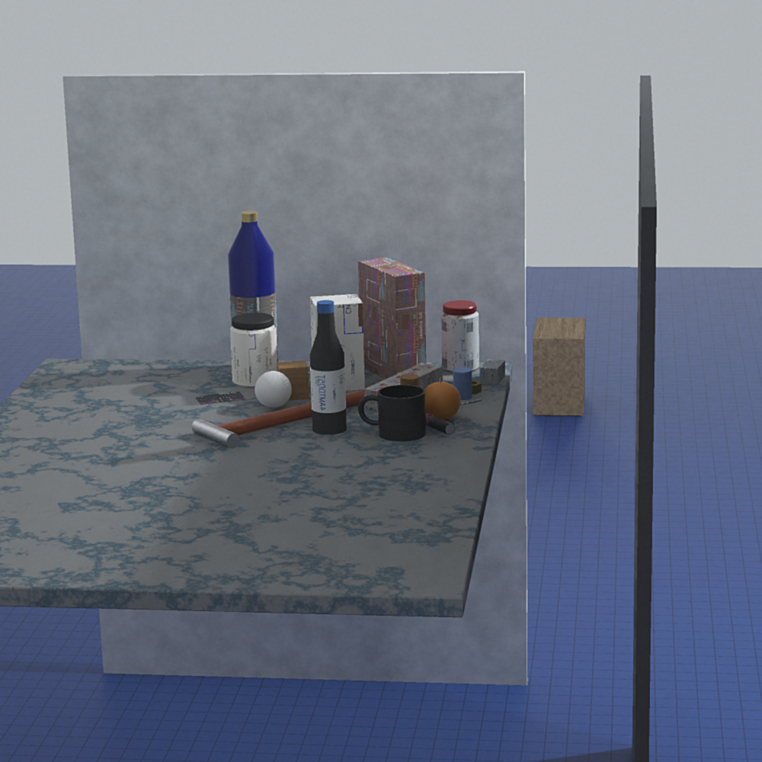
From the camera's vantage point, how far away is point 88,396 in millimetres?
3802

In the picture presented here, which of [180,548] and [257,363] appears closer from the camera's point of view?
[180,548]

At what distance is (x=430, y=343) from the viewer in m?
4.266

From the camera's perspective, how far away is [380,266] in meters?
3.846

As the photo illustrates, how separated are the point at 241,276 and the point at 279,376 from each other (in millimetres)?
271

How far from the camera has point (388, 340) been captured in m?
3.828

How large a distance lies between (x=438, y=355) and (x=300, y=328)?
297 millimetres

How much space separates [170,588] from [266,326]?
1005mm

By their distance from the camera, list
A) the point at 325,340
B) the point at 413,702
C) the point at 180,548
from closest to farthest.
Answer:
the point at 180,548, the point at 325,340, the point at 413,702

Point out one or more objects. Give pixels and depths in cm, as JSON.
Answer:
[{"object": "box", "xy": [492, 372], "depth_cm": 380.3}, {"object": "bottle", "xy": [328, 375], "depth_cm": 351.3}]

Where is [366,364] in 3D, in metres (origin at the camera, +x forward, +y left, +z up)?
(3.930, 0.029, 0.032)

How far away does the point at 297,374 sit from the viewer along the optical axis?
3.735 metres

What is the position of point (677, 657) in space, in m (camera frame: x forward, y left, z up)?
(4.580, -0.667, -0.624)

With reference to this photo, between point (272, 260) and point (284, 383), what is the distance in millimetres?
306

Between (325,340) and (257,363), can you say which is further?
(257,363)

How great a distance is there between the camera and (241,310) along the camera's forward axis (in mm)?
3873

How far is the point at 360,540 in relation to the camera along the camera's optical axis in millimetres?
3046

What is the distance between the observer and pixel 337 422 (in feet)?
11.620
